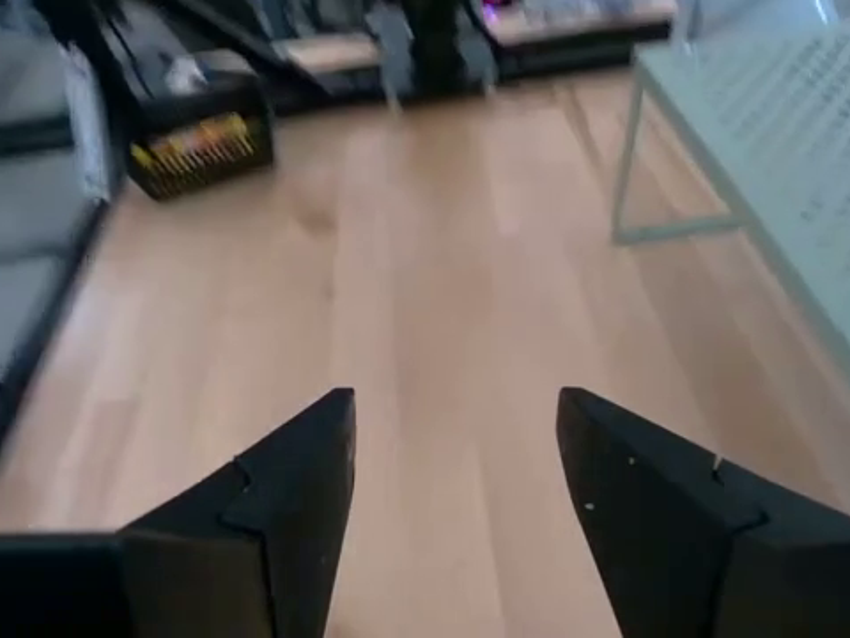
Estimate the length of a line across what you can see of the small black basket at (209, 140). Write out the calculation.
Physical size ≈ 14.3 cm
Opposite edges: (129, 162), (268, 114)
Size in the image = √((268 − 129)² + (162 − 114)²) = 147 px
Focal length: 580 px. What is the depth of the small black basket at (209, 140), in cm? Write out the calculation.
Depth = focal length × physical size ÷ size in the image = 580 × 14.3 ÷ 147 = 56.4 cm
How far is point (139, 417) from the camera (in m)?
0.407
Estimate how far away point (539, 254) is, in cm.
46.2
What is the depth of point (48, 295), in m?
0.504
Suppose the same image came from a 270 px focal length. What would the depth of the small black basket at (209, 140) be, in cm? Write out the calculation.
Depth = focal length × physical size ÷ size in the image = 270 × 14.3 ÷ 147 = 26.3 cm
